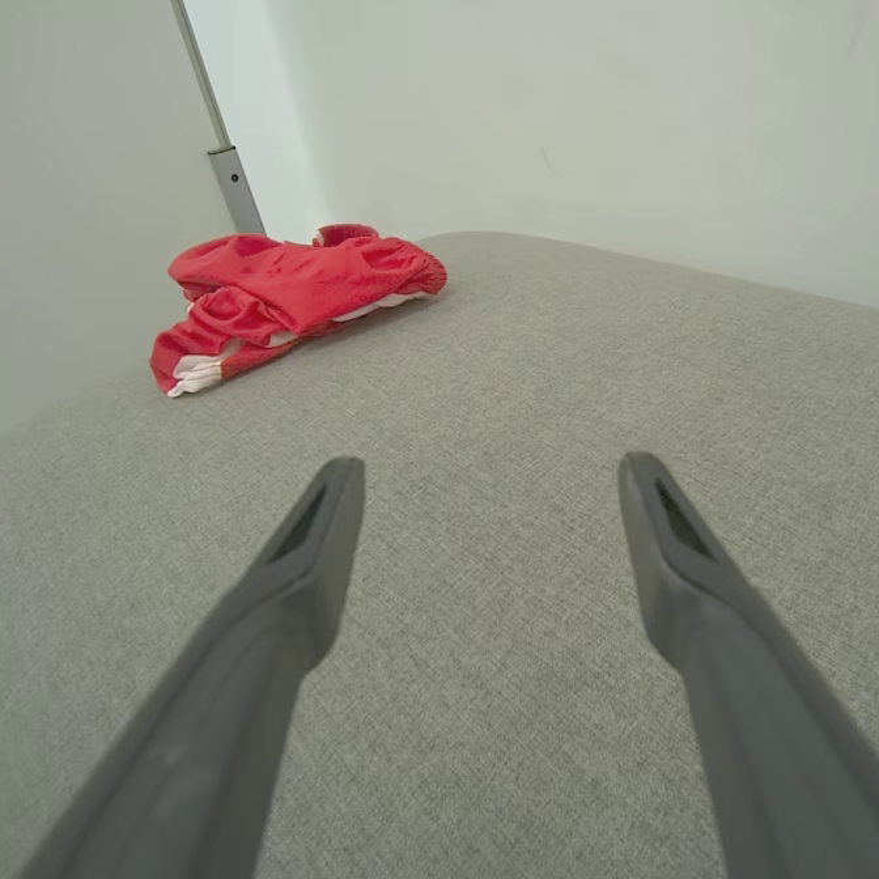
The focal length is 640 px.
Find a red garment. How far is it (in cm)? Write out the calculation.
Pixel: (277, 292)
Edges: (160, 333), (394, 238)
Size in the image = sqrt((394 - 160)^2 + (333 - 238)^2) = 253 px
True size: about 16.1 cm
Distance from the camera = focal length * true size / size in the image = 640 * 16.1 / 253 = 40.7 cm
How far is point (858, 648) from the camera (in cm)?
18.1
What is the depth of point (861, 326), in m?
0.339
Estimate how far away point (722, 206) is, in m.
0.589
